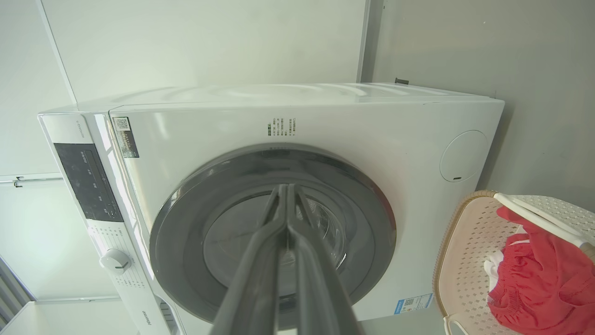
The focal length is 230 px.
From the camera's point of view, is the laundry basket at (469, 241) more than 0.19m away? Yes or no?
Yes
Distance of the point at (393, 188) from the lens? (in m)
0.46m
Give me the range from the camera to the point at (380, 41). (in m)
0.94m
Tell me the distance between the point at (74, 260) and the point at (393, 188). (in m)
1.61m
